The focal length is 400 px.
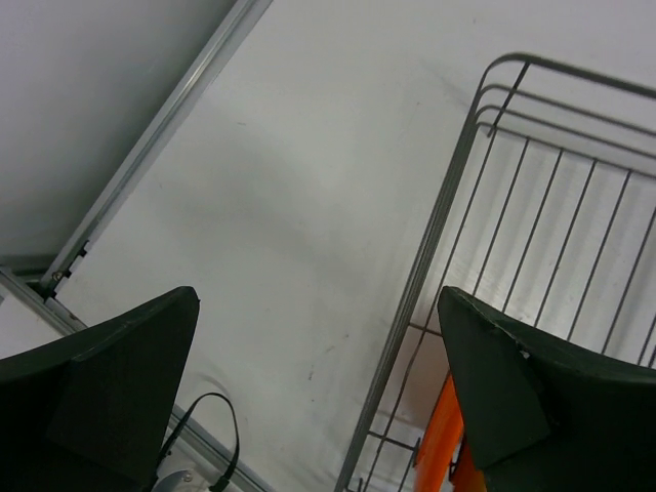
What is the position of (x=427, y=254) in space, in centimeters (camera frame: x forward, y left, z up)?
(37.9, -9.2, -0.3)

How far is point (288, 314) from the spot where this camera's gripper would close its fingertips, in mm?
255

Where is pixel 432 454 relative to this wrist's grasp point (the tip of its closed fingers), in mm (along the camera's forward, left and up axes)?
(106, -71, -114)

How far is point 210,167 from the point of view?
1.336 ft

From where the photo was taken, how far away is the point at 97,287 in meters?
0.422

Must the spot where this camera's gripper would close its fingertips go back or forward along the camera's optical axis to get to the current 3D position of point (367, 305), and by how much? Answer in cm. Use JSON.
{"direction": "forward", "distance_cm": 23.9}

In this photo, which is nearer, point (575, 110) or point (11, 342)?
point (575, 110)

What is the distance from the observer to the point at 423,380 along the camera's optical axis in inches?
15.05

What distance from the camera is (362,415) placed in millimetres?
388

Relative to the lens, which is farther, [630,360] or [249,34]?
[249,34]

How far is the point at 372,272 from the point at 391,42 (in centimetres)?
22.3

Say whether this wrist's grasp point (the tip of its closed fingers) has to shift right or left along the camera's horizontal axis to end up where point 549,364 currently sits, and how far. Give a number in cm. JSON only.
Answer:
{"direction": "right", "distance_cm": 4.8}

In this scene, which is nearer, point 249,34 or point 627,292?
point 627,292

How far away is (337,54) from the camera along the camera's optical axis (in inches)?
15.40

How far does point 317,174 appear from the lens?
39.4 cm

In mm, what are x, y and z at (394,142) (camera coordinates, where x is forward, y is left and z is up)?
(385, -61, 104)

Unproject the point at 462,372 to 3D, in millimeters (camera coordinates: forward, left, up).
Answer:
(122, -41, -37)

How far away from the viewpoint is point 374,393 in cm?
38.7

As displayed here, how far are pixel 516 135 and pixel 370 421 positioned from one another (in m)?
0.305

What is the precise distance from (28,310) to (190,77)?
0.999 feet

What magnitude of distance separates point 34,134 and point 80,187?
96 millimetres

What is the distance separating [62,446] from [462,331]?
0.342 ft

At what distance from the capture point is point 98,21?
14.77 inches

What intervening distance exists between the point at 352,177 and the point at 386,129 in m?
0.057

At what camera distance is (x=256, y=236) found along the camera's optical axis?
40.1 centimetres
